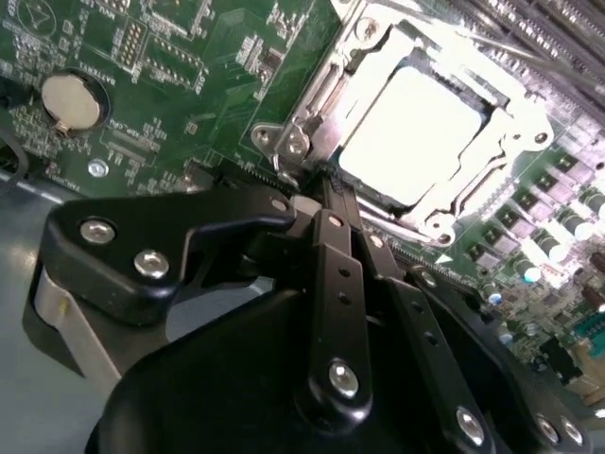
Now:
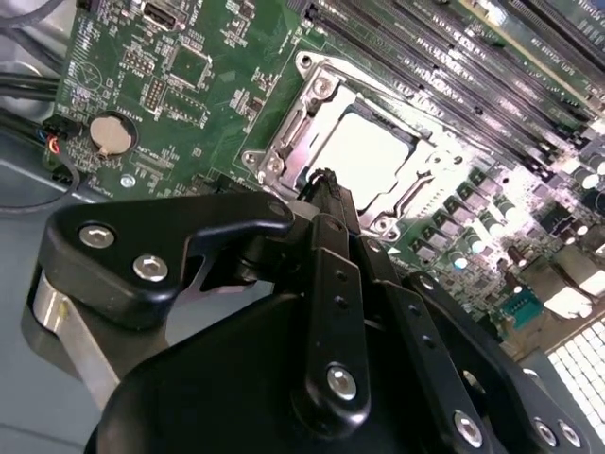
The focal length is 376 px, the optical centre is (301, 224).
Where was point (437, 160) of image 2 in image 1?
[515, 137]
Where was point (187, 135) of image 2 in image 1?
[178, 104]
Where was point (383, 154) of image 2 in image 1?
[445, 128]
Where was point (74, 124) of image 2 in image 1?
[20, 87]
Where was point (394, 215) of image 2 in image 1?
[451, 212]
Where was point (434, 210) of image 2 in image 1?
[500, 205]
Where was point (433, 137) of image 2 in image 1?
[512, 105]
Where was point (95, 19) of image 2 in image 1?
out of view
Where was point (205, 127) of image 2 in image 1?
[202, 92]
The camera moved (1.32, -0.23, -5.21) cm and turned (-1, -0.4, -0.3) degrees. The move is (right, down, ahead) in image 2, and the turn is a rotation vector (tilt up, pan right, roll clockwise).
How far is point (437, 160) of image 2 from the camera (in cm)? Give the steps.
Same point in image 1: (515, 137)
Lens distortion: small
With the camera's turn undone = (515, 137) rotated by (1, 0.4, 0.3) degrees = (520, 131)
Parallax in x = 520 - 437 = 83 px
Pixels from centre = 520 - 301 = 219 px
Depth = (focal length * move right - pixels from centre * move ahead) / parallax = (376 * 1.32 - 219 * (-5.21)) / 83 = (496.32 - (-1140.99)) / 83 = 1637.31 / 83 = 19.7 cm
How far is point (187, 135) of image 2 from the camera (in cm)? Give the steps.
Same point in image 1: (178, 104)
Lens distortion: small
With the camera's turn undone = (178, 104) rotated by (1, 0.4, 0.3) degrees = (181, 96)
Parallax in y = 96 - 135 = -39 px
Pixels from centre = 96 - 224 = -128 px
Depth = (focal length * move down - pixels from centre * move ahead) / parallax = (376 * (-0.23) - (-128) * (-5.21)) / (-39) = (-86.48 - 666.88) / (-39) = -753.36 / (-39) = 19.3 cm
